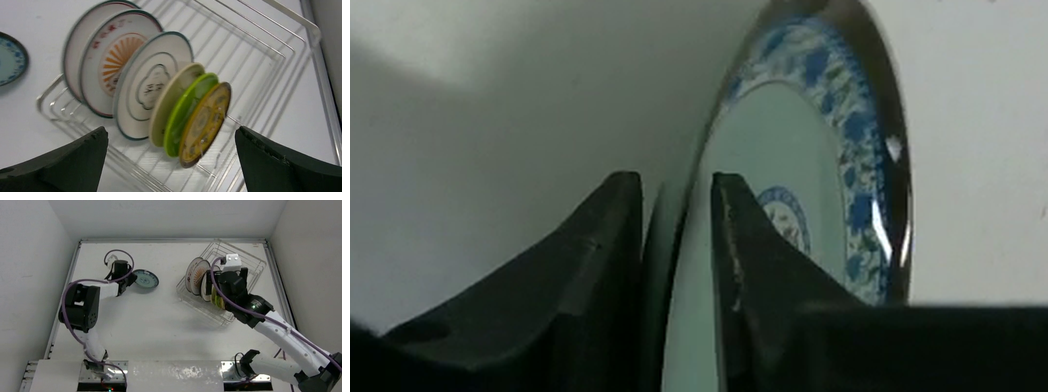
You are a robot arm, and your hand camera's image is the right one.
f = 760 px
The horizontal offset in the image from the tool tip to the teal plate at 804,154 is 0.03 metres to the right.
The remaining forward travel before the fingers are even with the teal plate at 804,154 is 0.03 metres.
